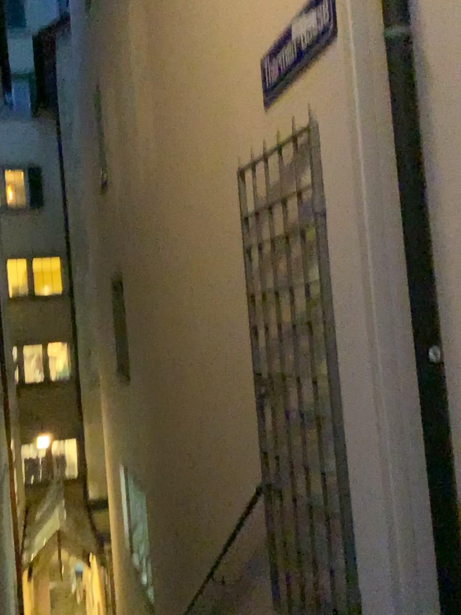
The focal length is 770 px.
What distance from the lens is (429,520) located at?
2.52 m

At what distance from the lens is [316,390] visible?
123 inches

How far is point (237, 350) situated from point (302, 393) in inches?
53.9

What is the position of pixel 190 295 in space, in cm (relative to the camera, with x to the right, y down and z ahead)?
(-25, -8, 486)

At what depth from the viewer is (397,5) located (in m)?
2.60

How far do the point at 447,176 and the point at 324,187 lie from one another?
444 millimetres

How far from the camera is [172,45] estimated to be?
15.1 ft

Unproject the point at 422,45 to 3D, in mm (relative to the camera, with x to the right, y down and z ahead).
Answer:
(683, -933, 2761)

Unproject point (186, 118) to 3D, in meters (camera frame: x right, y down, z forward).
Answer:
(-0.26, -1.13, 4.56)

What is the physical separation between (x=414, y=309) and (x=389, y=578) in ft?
3.03

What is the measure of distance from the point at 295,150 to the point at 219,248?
145 cm

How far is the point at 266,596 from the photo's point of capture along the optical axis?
4.07m

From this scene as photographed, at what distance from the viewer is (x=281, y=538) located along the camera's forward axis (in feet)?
12.4

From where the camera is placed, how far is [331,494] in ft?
10.1

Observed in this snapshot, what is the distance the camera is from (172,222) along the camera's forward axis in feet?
16.0

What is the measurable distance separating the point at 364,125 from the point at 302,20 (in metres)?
0.59

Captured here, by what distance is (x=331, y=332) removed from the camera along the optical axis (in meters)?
2.93
